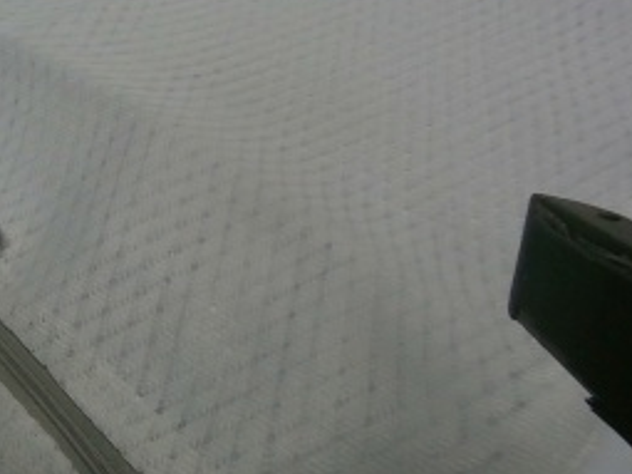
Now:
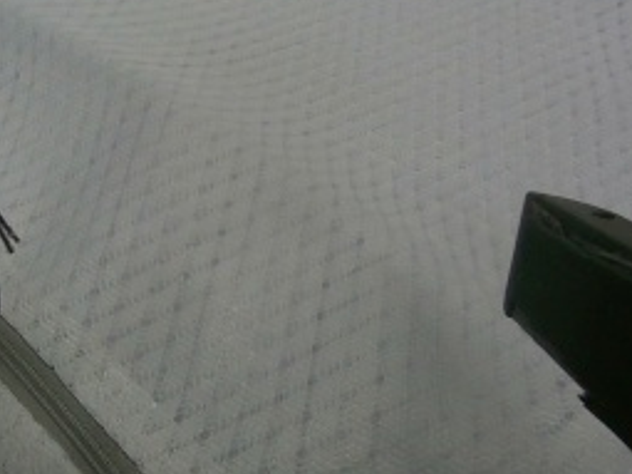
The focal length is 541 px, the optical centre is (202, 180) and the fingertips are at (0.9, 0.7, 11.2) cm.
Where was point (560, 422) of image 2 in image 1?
[512, 409]
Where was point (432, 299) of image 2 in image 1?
[394, 298]
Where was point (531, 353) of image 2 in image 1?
[488, 347]
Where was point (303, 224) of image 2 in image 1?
[276, 231]
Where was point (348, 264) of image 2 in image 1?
[316, 267]
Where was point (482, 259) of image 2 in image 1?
[445, 261]
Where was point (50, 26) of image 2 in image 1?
[47, 55]
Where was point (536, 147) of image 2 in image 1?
[500, 158]
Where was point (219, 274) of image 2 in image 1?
[198, 278]
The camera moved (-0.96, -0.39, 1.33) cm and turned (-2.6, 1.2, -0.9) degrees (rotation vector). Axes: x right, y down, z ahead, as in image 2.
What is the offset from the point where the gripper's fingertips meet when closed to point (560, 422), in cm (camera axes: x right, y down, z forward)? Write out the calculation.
In image 1: (512, 409)
Lens distortion: small
Corrected for the turn = (512, 409) rotated by (2.6, -1.2, 0.9) degrees = (488, 383)
Disparity in x = 488 - 560 = -72 px
Pixels from centre = 488 - 202 = 286 px
Depth = (focal length * move right - pixels from centre * move ahead) / disparity = (541 * (-0.96) - 286 * 1.33) / (-72) = (-519.36 - 380.38) / (-72) = -899.74 / (-72) = 12.5 cm
Right of the camera ≈ 8.4 cm
Down from the camera ≈ 5.7 cm
Offset = (right, down, depth) - fingertips = (8.4, 5.7, 12.5) - (0.9, 0.7, 11.2) = (7.5, 5.0, 1.3) cm
Between the fingers? no
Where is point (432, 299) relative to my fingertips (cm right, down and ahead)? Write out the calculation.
In image 1: (394, 298)
Lens distortion: small
Corrected for the turn = (394, 298) rotated by (2.6, -1.2, 0.9) degrees = (378, 275)
Disparity in x = 378 - 432 = -54 px
Pixels from centre = 378 - 202 = 176 px
Depth = (focal length * move right - pixels from centre * move ahead) / disparity = (541 * (-0.96) - 176 * 1.33) / (-54) = (-519.36 - 234.08) / (-54) = -753.44 / (-54) = 14.0 cm
Right of the camera = (x - centre x) * depth / focal length = (432 - 202) * 14.0 / 541 = 6.0 cm
Down from the camera = (y - centre y) * depth / focal length = (299 - 180) * 14.0 / 541 = 3.1 cm
Offset = (right, down, depth) - fingertips = (6.0, 3.1, 14.0) - (0.9, 0.7, 11.2) = (5.1, 2.4, 2.8) cm
Between the fingers? no
